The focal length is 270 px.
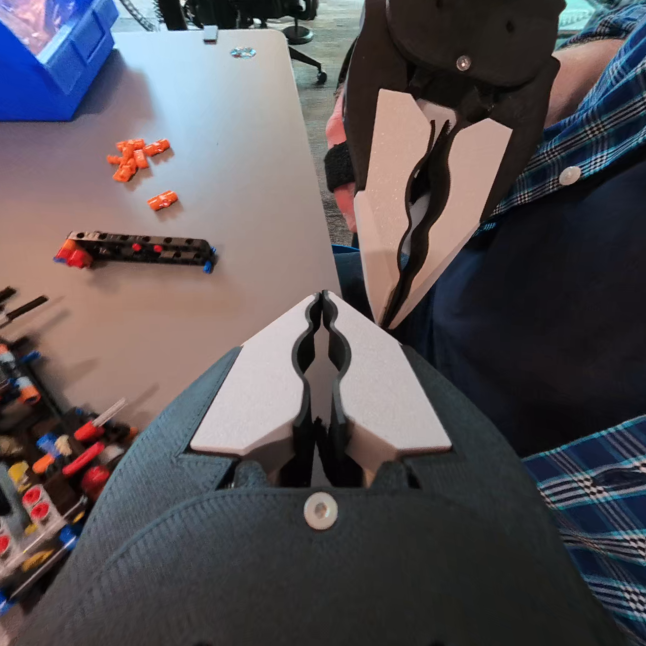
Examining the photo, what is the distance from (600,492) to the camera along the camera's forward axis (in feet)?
0.375

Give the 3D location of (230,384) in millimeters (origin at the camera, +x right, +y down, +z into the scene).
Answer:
(-27, 18, 80)

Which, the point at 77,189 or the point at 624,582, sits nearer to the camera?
the point at 624,582

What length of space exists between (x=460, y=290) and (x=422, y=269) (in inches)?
3.46

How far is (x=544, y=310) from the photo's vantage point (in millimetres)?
146

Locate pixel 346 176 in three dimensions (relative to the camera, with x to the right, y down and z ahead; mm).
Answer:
(12, -79, 146)

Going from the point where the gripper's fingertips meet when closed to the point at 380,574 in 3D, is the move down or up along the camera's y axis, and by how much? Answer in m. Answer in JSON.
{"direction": "down", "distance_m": 0.054}

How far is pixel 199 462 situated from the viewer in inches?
2.39

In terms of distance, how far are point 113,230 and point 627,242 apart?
34.3cm

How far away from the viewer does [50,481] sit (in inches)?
4.92

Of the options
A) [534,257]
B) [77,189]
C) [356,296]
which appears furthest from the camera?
[77,189]

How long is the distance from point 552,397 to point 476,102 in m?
0.142

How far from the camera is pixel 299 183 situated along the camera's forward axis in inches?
10.59

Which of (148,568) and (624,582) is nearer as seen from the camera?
(148,568)

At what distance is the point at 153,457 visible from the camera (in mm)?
62

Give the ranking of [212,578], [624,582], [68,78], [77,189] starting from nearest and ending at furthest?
[212,578]
[624,582]
[77,189]
[68,78]

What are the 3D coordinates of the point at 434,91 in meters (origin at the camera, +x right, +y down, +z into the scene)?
(0.051, -0.105, 0.123)

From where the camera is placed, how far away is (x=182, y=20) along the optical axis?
44.49 inches

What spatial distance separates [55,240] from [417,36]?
0.292 metres

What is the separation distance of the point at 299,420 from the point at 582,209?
0.190m

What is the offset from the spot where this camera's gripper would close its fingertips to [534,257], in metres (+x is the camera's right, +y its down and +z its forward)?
(0.125, -0.023, 0.008)

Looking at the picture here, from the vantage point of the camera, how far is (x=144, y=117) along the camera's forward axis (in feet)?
1.012

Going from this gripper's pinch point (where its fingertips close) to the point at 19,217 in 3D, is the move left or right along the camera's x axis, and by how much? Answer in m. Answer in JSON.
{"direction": "left", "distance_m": 0.266}

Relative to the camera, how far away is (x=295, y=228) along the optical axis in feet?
0.797

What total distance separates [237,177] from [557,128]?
0.829 feet

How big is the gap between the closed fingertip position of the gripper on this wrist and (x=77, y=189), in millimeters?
276

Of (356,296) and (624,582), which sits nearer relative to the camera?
(624,582)
